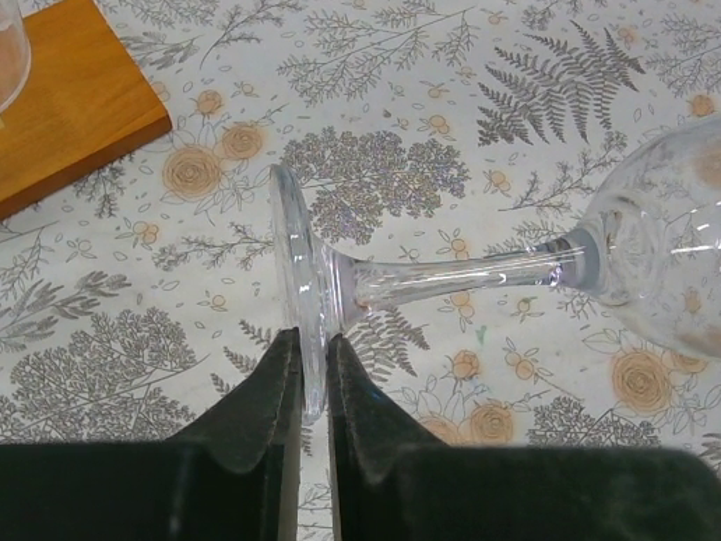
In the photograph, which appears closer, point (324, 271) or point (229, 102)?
point (324, 271)

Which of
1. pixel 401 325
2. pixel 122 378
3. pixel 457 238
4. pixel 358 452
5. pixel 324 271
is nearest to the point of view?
pixel 358 452

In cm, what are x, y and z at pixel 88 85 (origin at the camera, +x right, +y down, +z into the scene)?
(-18.2, -12.3, 35.5)

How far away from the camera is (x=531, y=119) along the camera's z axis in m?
0.42

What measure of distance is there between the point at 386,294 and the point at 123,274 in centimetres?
24.4

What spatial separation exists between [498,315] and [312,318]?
9.79 inches

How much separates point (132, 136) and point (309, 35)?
156 millimetres

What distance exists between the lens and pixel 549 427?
347mm

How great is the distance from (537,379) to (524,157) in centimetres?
15.9

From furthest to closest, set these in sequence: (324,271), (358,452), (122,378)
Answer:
1. (122,378)
2. (324,271)
3. (358,452)

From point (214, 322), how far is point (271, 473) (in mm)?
273

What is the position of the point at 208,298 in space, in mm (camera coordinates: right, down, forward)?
(-96, 18, 342)

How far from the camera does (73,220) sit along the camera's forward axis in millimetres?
345

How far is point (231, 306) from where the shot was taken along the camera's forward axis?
0.34 m

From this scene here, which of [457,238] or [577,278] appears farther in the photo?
[457,238]

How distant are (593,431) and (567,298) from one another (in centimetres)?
8.6

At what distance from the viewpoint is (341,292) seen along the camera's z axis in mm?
147

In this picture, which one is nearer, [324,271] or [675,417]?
[324,271]

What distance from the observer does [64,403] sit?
0.31m

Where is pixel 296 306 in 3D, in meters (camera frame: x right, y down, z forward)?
(-0.017, 0.009, 0.141)

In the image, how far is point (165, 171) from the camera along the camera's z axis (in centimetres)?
36.4

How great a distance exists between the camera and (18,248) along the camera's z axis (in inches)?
13.17

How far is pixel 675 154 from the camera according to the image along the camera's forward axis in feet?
0.53
